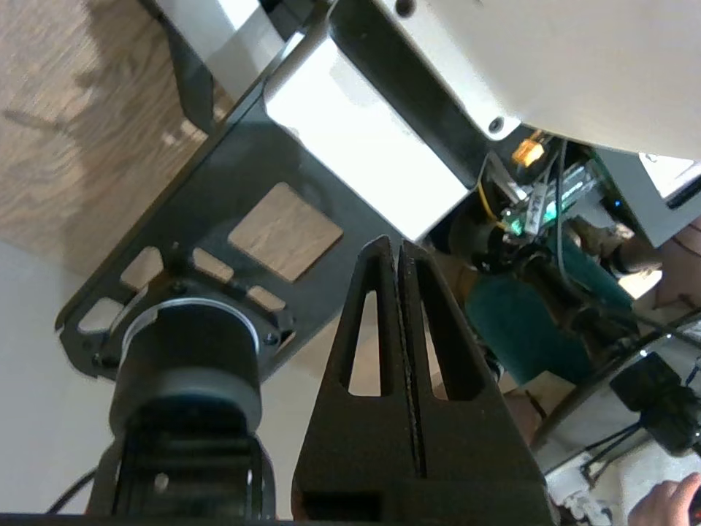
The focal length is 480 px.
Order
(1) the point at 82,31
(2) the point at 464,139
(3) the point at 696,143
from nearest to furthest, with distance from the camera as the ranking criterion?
(3) the point at 696,143 → (2) the point at 464,139 → (1) the point at 82,31

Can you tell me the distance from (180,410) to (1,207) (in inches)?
29.89

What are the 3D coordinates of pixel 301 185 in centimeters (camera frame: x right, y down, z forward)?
(-3.1, -4.8, 29.8)

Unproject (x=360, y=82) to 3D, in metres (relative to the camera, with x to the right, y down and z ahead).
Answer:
(0.005, -0.101, 0.268)

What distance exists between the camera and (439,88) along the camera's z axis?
11.04 inches

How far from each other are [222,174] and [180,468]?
0.161m

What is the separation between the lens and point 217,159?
28.0 centimetres

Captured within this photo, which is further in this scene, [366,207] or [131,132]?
[131,132]

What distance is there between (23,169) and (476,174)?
0.778m

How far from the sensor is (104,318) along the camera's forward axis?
0.331 meters

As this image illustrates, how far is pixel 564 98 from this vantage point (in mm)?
205

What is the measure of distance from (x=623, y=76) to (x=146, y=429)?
0.261 m

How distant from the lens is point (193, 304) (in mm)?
309

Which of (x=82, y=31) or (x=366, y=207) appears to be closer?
(x=366, y=207)

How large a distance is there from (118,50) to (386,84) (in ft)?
2.042

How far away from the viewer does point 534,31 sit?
18.3 cm

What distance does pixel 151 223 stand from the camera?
0.294m

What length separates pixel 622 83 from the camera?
0.523 feet

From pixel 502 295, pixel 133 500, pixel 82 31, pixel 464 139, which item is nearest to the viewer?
pixel 133 500

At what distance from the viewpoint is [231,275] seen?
1.073 feet

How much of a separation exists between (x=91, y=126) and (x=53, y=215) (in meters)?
0.188

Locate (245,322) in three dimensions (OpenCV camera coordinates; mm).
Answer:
(-72, 41, 329)

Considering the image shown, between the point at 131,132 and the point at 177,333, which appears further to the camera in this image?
the point at 131,132
